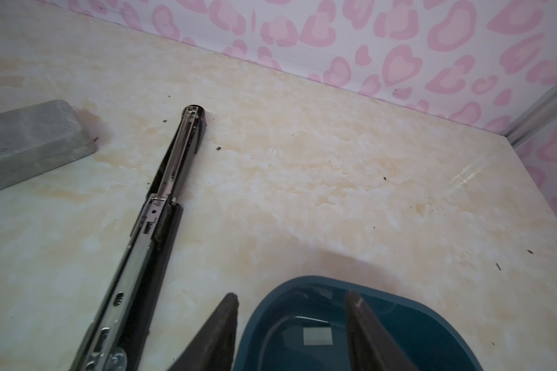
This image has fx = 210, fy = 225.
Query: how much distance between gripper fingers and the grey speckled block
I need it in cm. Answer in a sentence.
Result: The distance separating the grey speckled block from the fingertips is 29.5 cm.
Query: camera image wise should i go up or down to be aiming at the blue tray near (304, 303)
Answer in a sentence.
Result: As shown by the wrist cam, the gripper reaches the blue tray in aim by moving down.
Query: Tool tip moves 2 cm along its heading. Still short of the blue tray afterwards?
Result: yes
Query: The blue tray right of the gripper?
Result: yes
